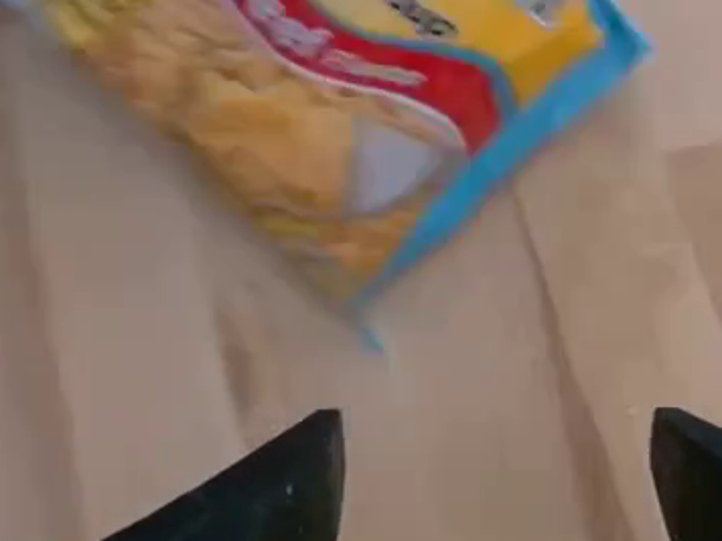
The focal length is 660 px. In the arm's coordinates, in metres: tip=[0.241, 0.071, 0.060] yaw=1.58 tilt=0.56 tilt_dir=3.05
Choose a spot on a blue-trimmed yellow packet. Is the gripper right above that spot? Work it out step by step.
Blue-trimmed yellow packet: at (329, 106)
Where the gripper would land: (462, 438)
Error right in the picture ≈ -0.038 m
Error up in the picture ≈ 0.088 m
Picture right, in the arm's axes = (cos(yaw), sin(yaw)) = (cos(1.58), sin(1.58)) = (-0.009, 1.000)
Picture up, in the arm's axes = (-sin(yaw), cos(yaw)) = (-1.000, -0.009)
Move = error right × picture right + error up × picture up = -0.038 × (-0.009, 1.000) + 0.088 × (-1.000, -0.009) = (-0.088, -0.039) m
New position = tip + move = (0.241, 0.071) + (-0.088, -0.039) = (0.153, 0.032) m
Distance to move = √((-0.088)² + (-0.039)²) = 0.096 m
Lined up (within 0.02 m)? 0.096 ≥ 0.02, so no
